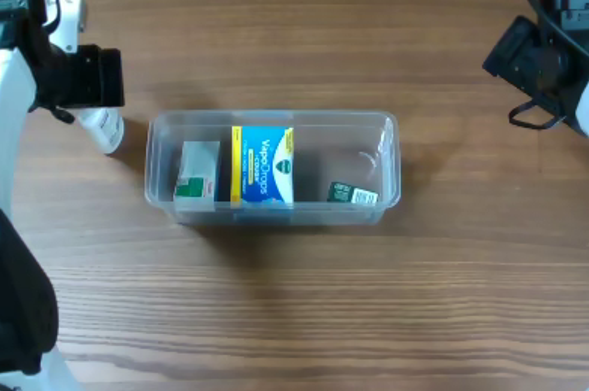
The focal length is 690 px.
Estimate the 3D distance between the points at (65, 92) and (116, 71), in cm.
6.9
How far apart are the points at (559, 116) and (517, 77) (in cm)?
6.3
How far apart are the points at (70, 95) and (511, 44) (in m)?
0.490
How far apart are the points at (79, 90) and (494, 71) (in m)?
0.466
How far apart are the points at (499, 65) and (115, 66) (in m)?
0.436
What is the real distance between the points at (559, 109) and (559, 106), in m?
0.003
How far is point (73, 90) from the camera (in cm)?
75.3
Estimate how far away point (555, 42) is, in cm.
63.5
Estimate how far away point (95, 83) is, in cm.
76.3
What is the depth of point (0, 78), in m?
0.548
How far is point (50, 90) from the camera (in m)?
0.712
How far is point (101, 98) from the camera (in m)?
0.764
